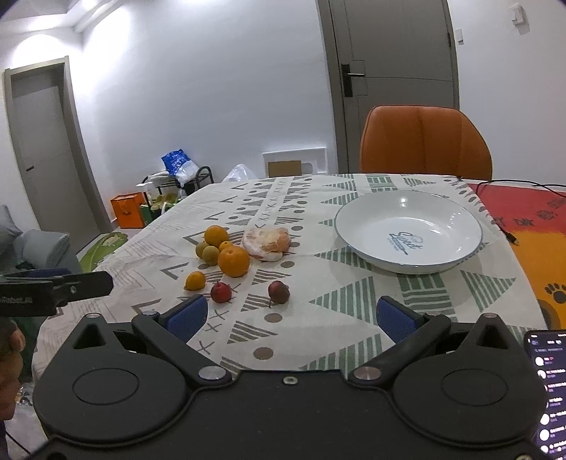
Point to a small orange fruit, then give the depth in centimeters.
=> (x=195, y=280), 32.6 cm
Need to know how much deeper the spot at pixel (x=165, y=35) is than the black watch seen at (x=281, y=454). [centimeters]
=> I don't see the black watch anywhere in the frame.
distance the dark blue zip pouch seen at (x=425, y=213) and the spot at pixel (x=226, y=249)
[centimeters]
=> I can't answer that: there isn't a dark blue zip pouch in the photo.
